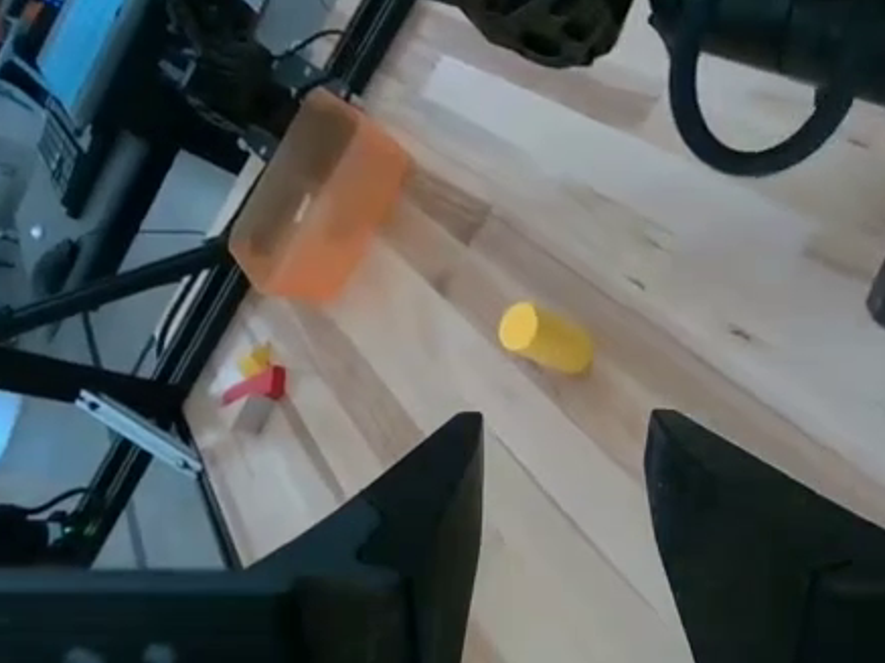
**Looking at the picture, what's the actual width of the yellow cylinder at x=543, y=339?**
3.3 cm.

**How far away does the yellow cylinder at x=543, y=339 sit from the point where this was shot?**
38.3 cm.

